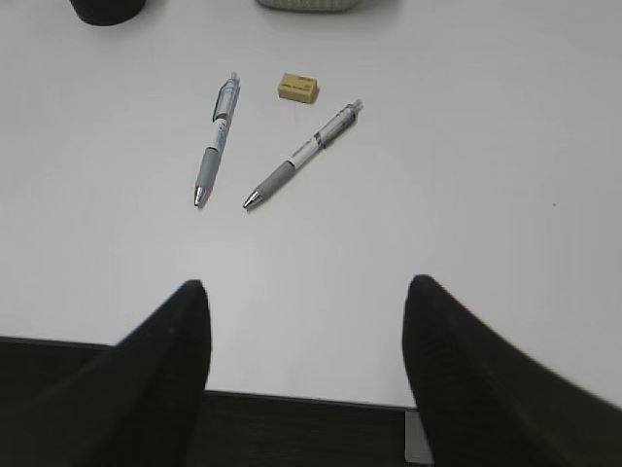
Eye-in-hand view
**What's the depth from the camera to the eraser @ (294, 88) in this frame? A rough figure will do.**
43 centimeters.

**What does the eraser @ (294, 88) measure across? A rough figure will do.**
2 centimeters.

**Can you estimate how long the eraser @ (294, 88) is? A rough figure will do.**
4 centimeters.

